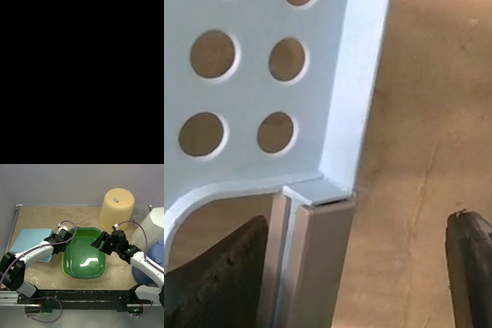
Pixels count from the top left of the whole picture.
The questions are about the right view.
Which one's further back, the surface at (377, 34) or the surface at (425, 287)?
The surface at (425, 287)
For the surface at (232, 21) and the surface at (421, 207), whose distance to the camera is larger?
The surface at (421, 207)
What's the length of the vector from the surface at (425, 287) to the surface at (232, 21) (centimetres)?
Roughly 15.8 cm
